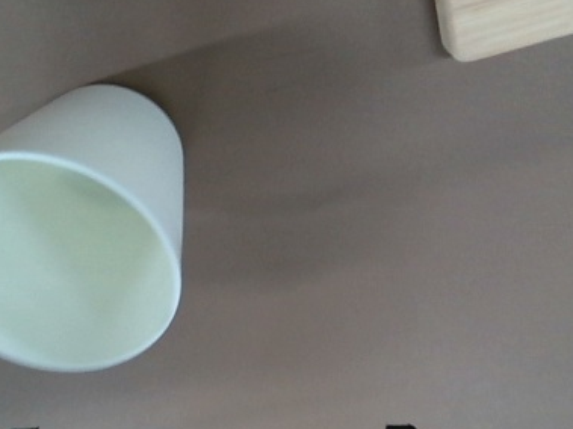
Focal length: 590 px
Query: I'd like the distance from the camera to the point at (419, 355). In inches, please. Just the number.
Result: 11.3
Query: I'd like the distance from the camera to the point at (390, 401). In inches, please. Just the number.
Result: 11.9
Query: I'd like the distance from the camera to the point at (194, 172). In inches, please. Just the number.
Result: 9.2
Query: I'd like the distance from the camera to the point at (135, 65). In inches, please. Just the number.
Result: 8.3
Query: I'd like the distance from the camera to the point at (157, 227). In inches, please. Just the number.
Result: 6.1
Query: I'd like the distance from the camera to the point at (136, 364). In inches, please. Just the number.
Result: 11.3
